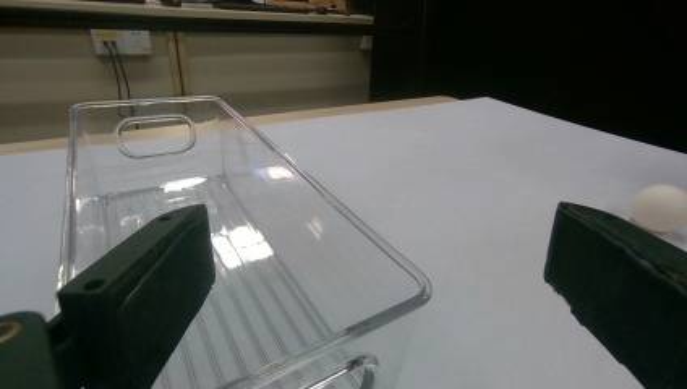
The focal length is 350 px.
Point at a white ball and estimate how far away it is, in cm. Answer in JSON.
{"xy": [660, 201], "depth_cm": 28.4}
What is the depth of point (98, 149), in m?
0.26
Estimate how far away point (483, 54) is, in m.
1.17
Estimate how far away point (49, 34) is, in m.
1.11
